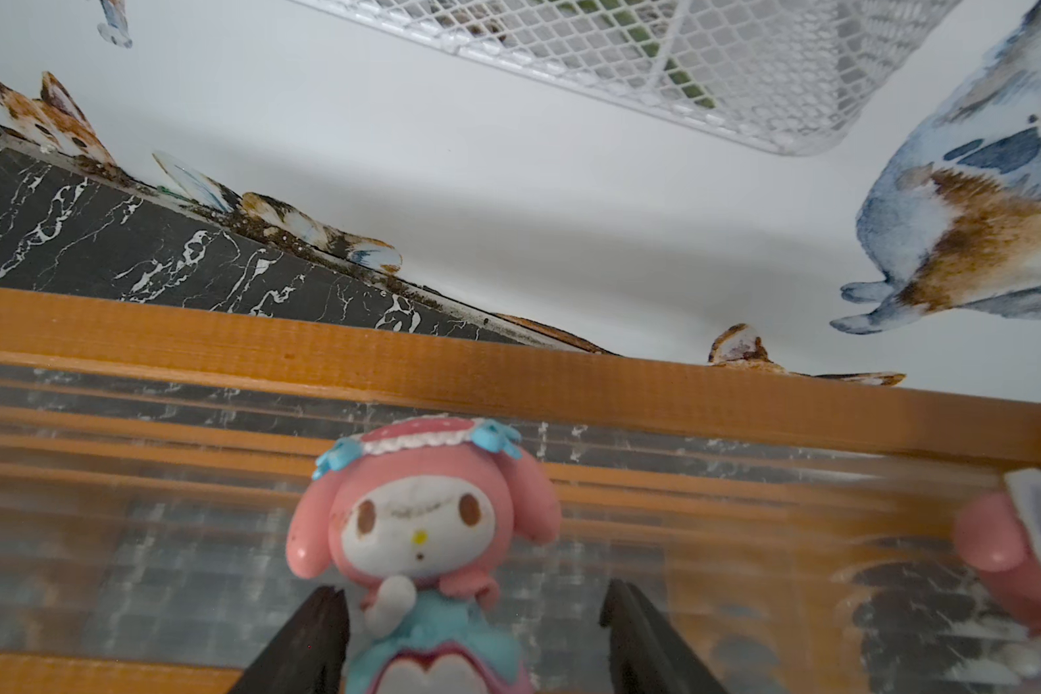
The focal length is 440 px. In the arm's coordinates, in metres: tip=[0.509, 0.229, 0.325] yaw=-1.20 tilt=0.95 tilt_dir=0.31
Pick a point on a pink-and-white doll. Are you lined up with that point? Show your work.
Pink-and-white doll: at (422, 543)
Spot straight below the gripper: (481, 607)
Gap right in the picture ~ -0.013 m
Gap up in the picture ~ 0.010 m
Picture right, in the arm's axes = (cos(yaw), sin(yaw)) = (cos(-1.20), sin(-1.20)) = (0.362, -0.932)
Picture up, in the arm's axes = (-sin(yaw), cos(yaw)) = (0.932, 0.362)
Move = gap right * picture right + gap up * picture up = -0.013 * (0.362, -0.932) + 0.010 * (0.932, 0.362) = (0.005, 0.016) m
New position = tip + move = (0.509, 0.229) + (0.005, 0.016) = (0.514, 0.245) m
Length of the move = sqrt(0.005**2 + 0.016**2) = 0.017 m
Lined up (within 0.02 m)? 0.017 < 0.02, so yes
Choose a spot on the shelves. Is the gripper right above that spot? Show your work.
Shelves: at (481, 371)
Spot straight below the gripper: (481, 607)
Gap right in the picture ~ 0.001 m
Gap up in the picture ~ 0.059 m
Picture right, in the arm's axes = (cos(yaw), sin(yaw)) = (cos(-1.20), sin(-1.20)) = (0.362, -0.932)
Picture up, in the arm's axes = (-sin(yaw), cos(yaw)) = (0.932, 0.362)
Move = gap right * picture right + gap up * picture up = 0.001 * (0.362, -0.932) + 0.059 * (0.932, 0.362) = (0.055, 0.020) m
New position = tip + move = (0.509, 0.229) + (0.055, 0.020) = (0.564, 0.249) m
Length of the move = sqrt(0.055**2 + 0.020**2) = 0.059 m
Lined up (within 0.02 m)? 0.059 >= 0.02, so no
